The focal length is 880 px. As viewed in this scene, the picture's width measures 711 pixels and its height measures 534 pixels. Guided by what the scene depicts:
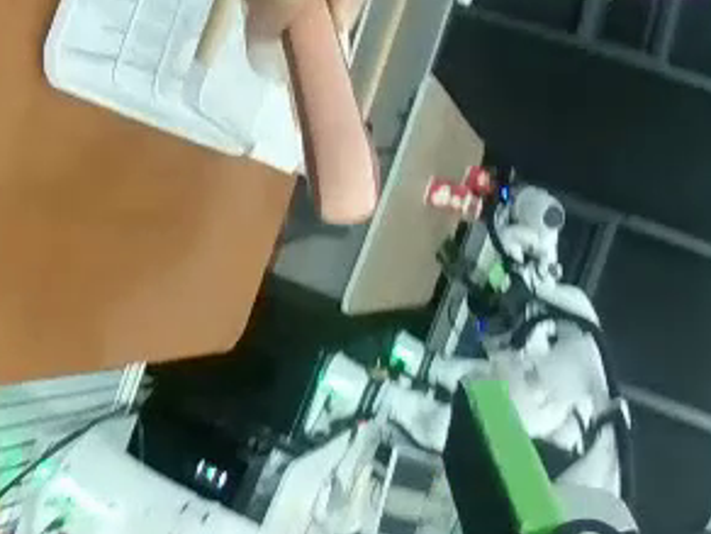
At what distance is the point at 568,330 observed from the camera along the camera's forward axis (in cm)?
124.1

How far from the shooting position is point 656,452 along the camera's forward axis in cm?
485.6

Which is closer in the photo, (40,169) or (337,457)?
(40,169)

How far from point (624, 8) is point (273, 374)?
355.1 centimetres

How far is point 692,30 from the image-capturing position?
4687 millimetres

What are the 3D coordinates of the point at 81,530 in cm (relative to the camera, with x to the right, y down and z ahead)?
(-33.4, 34.1, 105.1)

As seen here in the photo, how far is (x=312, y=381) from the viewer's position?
216.8 centimetres

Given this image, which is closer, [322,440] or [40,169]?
[40,169]

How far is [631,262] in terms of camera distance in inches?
190.84

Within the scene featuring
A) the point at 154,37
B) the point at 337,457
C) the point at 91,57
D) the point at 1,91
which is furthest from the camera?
the point at 337,457

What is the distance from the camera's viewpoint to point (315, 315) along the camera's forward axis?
87.34 inches

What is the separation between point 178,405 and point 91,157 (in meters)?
1.791

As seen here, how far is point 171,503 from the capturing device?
1.056 meters

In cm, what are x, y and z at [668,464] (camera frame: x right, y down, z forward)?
(183.0, 115.6, 484.3)

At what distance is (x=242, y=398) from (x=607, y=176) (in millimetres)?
3222

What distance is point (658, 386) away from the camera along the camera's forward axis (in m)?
4.839

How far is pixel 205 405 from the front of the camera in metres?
2.346

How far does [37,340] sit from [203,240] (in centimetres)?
30.3

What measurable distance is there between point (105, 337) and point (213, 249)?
21.9cm

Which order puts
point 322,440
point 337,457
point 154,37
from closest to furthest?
point 154,37
point 322,440
point 337,457

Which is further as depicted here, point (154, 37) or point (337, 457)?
point (337, 457)

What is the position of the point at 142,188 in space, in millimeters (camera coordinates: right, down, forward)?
(-210, -76, 852)

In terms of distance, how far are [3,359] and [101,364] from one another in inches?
7.17
